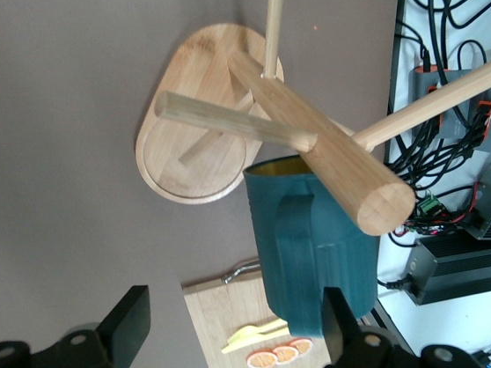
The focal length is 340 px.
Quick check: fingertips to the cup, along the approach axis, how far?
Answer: 0.5 inches more.
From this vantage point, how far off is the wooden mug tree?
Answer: Roughly 14.6 inches from the viewpoint.
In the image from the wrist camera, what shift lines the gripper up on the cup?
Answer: Move 1.5 inches to the right and 1.1 inches up to align with the cup.
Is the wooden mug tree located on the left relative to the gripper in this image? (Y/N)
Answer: Y
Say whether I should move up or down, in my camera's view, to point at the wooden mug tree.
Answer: Up from the camera's view.
